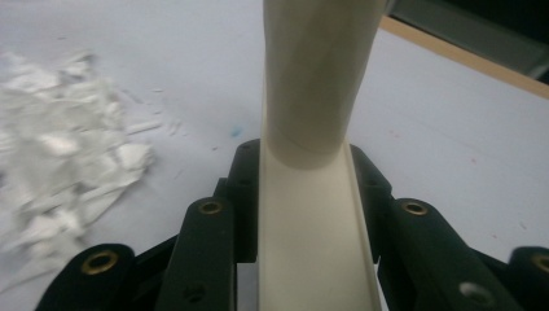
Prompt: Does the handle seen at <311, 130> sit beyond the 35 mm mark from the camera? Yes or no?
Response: Yes

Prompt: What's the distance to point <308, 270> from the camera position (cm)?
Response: About 6.8 cm

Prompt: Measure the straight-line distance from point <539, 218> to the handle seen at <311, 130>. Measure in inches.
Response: About 9.8 in

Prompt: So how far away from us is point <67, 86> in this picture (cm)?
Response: About 21.2 cm

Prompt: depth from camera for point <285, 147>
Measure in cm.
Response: About 8.7 cm

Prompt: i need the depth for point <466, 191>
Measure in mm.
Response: About 224 mm

